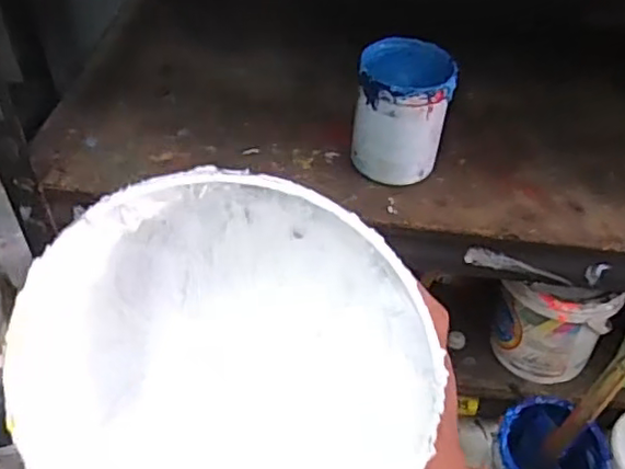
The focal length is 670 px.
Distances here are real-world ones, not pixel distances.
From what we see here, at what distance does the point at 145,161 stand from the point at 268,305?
316 mm

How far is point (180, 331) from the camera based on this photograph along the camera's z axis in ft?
0.953

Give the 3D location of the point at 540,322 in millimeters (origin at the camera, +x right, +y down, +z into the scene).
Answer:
(224, 87, 643)

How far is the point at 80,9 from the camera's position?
2.805ft

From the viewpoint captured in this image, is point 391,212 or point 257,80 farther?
point 257,80

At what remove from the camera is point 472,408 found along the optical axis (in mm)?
708

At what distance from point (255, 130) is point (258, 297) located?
0.344 m

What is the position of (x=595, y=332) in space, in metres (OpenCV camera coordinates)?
(0.279, 0.097, 0.638)

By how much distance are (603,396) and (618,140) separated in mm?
239

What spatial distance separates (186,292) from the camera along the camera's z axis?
293 mm

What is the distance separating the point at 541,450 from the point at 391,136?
36.4 centimetres

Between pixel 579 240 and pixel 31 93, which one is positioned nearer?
pixel 579 240

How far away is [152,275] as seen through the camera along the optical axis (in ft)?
0.943

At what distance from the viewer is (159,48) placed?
2.202 feet

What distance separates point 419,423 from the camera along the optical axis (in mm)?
214

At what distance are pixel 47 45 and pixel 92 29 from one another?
0.196 ft

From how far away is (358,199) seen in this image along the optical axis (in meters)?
0.538

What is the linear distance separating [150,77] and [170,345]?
414mm

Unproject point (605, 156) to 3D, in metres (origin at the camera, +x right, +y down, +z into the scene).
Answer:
(0.270, -0.072, 0.596)

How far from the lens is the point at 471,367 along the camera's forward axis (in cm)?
71.2

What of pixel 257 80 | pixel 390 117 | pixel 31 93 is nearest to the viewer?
pixel 390 117

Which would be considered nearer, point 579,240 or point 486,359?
point 579,240

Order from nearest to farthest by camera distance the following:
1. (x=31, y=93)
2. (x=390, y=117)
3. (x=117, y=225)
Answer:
(x=117, y=225) → (x=390, y=117) → (x=31, y=93)
